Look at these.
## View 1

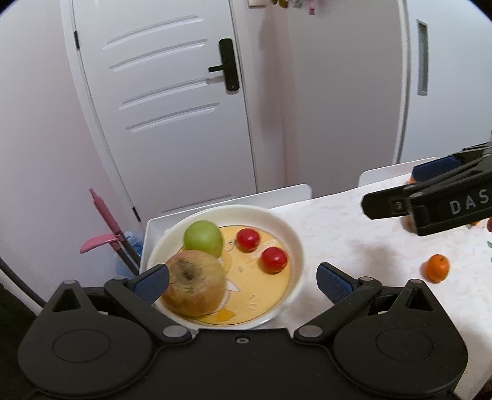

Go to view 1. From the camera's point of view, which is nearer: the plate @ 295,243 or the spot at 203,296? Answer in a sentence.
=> Between the plate @ 295,243 and the spot at 203,296, the one closer to the camera is the spot at 203,296.
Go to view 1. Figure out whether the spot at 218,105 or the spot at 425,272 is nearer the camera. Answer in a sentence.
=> Depth-wise, of the spot at 425,272 and the spot at 218,105, the nearer is the spot at 425,272.
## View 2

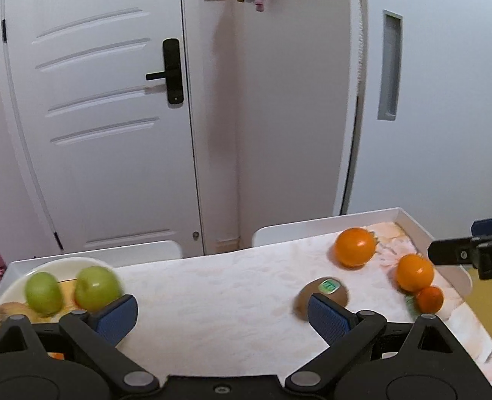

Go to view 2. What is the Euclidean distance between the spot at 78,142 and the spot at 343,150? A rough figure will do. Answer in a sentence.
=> The distance separating the spot at 78,142 and the spot at 343,150 is roughly 1079 mm.
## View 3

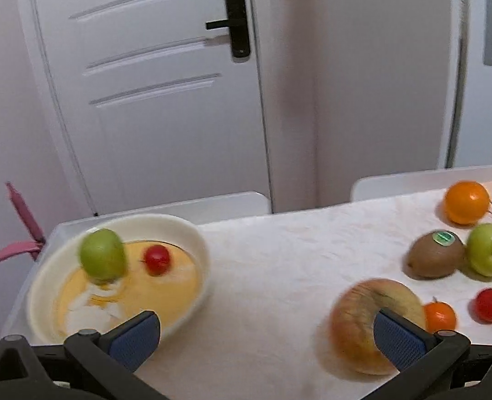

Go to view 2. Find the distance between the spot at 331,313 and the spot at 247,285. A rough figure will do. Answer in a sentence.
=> Measured in 3D, the distance from the spot at 331,313 to the spot at 247,285 is 254 mm.
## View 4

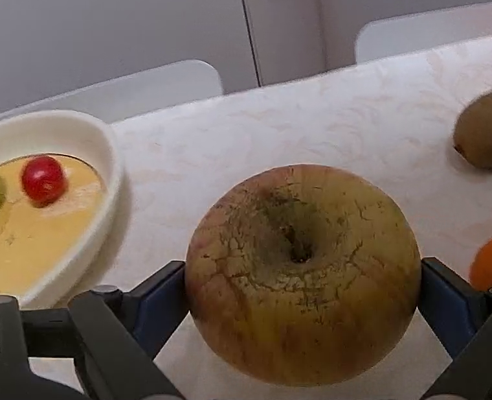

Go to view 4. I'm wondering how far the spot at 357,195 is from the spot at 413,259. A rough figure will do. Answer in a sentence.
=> The straight-line distance between the spot at 413,259 and the spot at 357,195 is 24 mm.
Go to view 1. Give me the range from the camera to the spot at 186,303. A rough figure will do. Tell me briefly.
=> The depth of the spot at 186,303 is 205 mm.
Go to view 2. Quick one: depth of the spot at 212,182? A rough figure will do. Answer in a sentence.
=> The image puts the spot at 212,182 at a depth of 1323 mm.
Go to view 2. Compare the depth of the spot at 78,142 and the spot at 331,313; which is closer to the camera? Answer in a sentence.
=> From the camera's viewpoint, the closer of the spot at 78,142 and the spot at 331,313 is the spot at 331,313.
